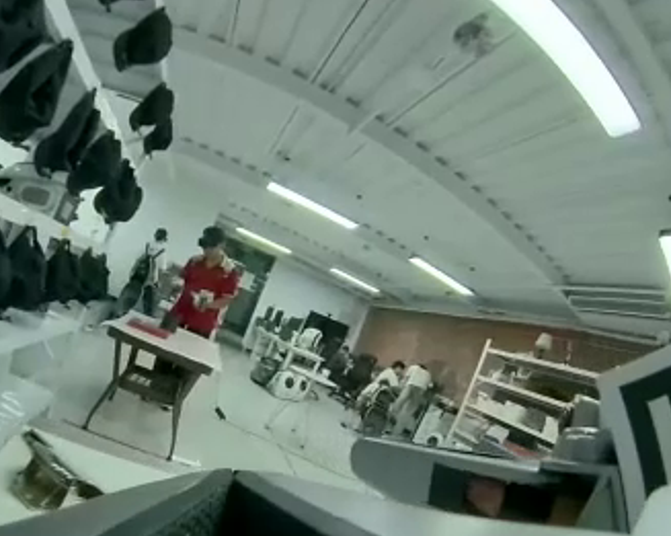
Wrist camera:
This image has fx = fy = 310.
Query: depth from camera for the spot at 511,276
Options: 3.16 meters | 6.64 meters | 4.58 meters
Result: 4.58 meters
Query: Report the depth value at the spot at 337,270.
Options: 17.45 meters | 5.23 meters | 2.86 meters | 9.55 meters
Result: 5.23 meters
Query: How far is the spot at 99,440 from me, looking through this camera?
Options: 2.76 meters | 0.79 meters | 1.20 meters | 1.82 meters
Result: 1.20 meters
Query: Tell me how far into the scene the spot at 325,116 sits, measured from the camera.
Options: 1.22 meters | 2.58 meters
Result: 2.58 meters
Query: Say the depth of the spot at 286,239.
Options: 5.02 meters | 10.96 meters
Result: 5.02 meters
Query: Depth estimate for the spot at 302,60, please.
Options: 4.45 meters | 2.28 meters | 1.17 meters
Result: 2.28 meters
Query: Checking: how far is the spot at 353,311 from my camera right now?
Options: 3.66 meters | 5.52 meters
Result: 5.52 meters
